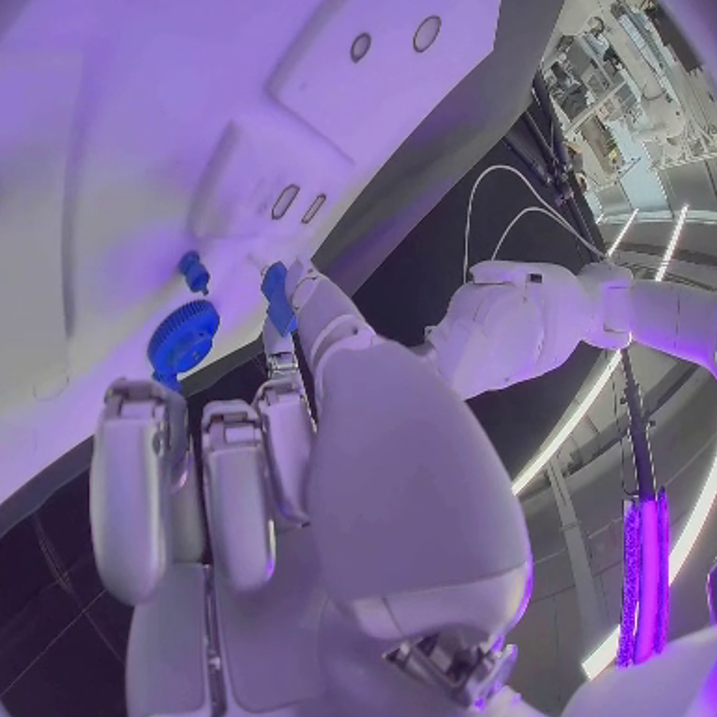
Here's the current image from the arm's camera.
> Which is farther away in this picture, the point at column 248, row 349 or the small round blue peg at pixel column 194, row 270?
The point at column 248, row 349
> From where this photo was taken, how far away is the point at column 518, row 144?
Roughly 0.482 meters
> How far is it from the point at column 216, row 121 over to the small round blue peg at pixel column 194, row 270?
Roughly 0.071 meters
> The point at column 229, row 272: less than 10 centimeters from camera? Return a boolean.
False
